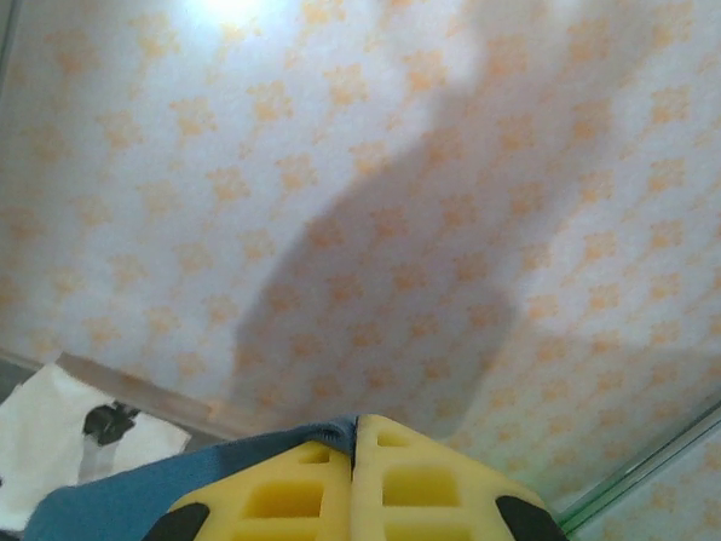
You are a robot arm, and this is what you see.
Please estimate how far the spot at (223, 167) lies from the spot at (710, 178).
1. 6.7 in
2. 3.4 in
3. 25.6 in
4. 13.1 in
3
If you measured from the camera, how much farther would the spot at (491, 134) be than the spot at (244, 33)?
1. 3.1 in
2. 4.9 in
1
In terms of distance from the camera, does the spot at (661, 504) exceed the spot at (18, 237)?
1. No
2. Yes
2
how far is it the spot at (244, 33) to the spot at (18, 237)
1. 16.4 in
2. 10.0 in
1
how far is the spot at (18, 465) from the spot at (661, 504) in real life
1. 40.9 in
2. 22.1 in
1
